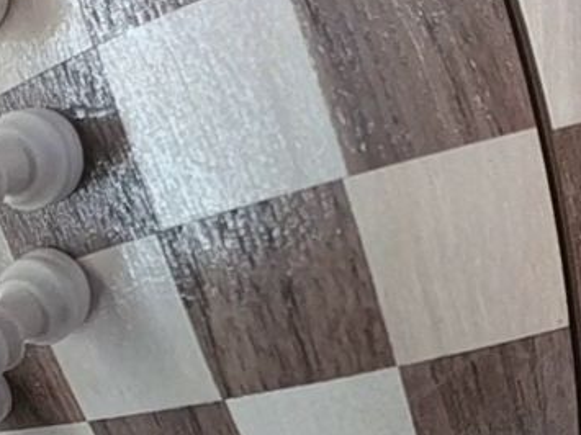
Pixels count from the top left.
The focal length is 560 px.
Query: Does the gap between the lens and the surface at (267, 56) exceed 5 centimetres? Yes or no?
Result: yes
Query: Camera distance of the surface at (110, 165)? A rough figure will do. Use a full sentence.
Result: The range from the camera to the surface at (110, 165) is 8 centimetres.
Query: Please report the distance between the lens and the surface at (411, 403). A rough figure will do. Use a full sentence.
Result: From the viewpoint of this photo, the surface at (411, 403) is 9 centimetres away.
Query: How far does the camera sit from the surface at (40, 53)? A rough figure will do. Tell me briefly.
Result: The surface at (40, 53) is at a depth of 8 centimetres.
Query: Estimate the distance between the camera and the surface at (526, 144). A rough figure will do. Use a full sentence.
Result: Looking through the camera, the surface at (526, 144) is about 7 centimetres away.
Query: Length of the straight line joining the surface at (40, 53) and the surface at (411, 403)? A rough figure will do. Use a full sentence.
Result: The straight-line distance between the surface at (40, 53) and the surface at (411, 403) is 8 centimetres.
